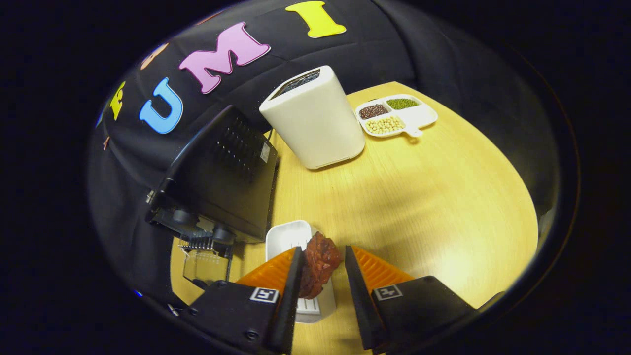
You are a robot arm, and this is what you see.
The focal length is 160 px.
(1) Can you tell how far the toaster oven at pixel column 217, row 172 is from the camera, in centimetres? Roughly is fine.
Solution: The camera is 20 cm from the toaster oven at pixel column 217, row 172.
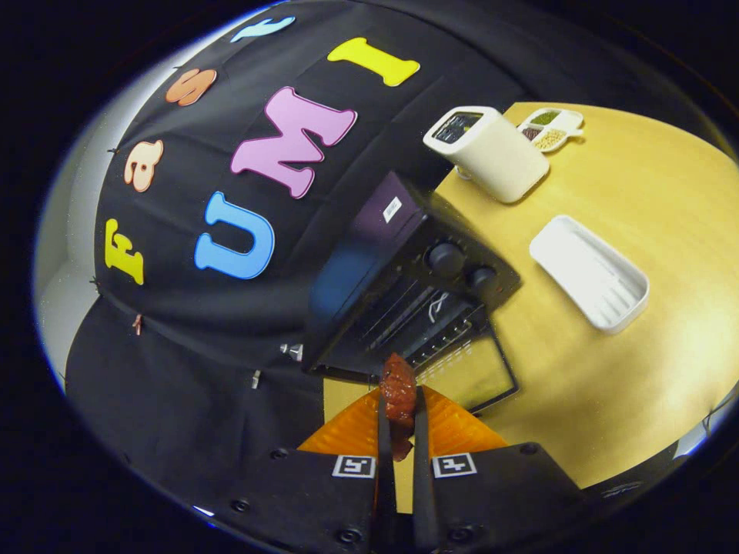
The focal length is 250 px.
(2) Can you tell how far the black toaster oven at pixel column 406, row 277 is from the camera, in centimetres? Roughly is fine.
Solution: The camera is 25 cm from the black toaster oven at pixel column 406, row 277.
